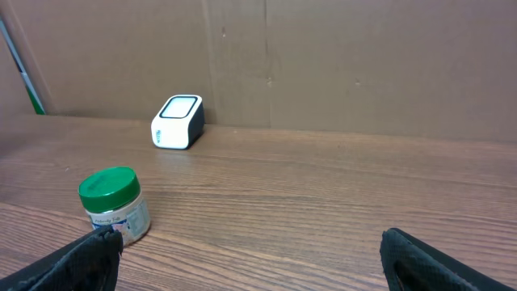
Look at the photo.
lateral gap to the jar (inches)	6.6 to the left
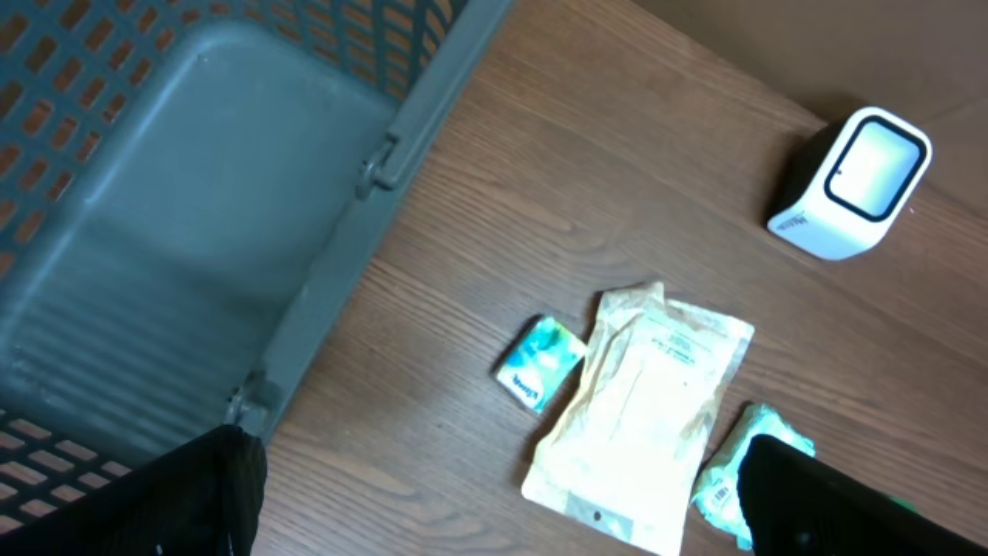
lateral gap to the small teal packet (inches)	1.7 to the right
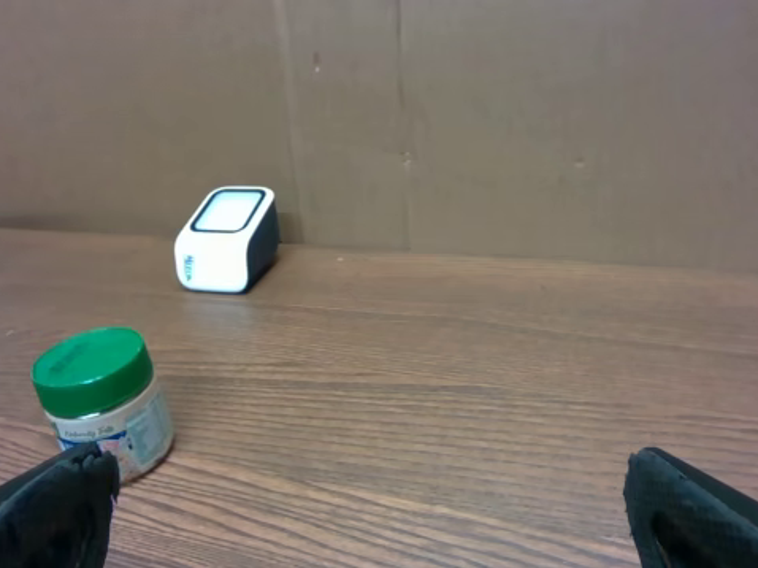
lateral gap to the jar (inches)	6.6 to the left
